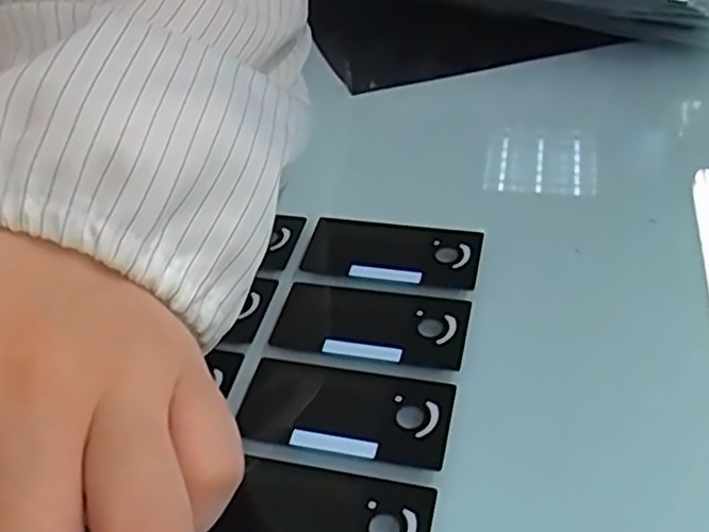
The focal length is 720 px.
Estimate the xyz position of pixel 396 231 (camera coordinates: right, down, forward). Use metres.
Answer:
(0.015, -0.012, 0.253)

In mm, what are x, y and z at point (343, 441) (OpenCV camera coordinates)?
(-3, 47, 194)

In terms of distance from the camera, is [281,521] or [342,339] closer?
[281,521]

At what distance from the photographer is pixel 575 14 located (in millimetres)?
331

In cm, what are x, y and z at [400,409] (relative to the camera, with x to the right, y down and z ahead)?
(1.3, 4.0, 20.0)

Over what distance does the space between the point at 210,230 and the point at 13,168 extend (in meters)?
0.05

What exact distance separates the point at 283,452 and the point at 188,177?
7.8 cm

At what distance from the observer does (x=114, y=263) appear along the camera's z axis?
174 mm

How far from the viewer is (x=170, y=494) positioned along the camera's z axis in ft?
0.43

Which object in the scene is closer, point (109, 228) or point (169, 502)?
point (169, 502)

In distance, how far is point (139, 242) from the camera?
17.6cm

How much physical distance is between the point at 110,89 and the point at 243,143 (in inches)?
1.45

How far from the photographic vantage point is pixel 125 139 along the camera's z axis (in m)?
0.18

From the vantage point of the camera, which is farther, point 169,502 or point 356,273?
point 356,273

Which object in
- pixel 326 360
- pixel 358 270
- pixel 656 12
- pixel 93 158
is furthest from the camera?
pixel 656 12

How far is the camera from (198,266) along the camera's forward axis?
0.19m

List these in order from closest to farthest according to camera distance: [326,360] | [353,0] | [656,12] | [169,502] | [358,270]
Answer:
1. [169,502]
2. [326,360]
3. [358,270]
4. [656,12]
5. [353,0]

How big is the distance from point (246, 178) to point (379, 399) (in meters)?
0.07

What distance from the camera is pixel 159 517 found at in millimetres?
127

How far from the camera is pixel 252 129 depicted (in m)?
0.20

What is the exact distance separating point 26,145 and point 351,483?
11.6cm

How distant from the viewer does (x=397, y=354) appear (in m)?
0.21
